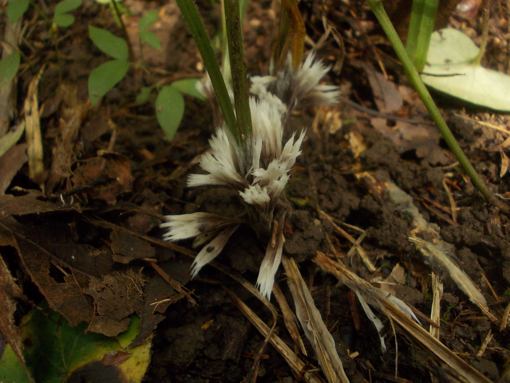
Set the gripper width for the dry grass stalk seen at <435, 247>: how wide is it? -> 0.6 cm
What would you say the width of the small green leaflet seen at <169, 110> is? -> 0.8 cm
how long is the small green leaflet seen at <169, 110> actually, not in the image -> 1.5 cm
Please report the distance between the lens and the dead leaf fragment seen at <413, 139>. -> 12.1 cm
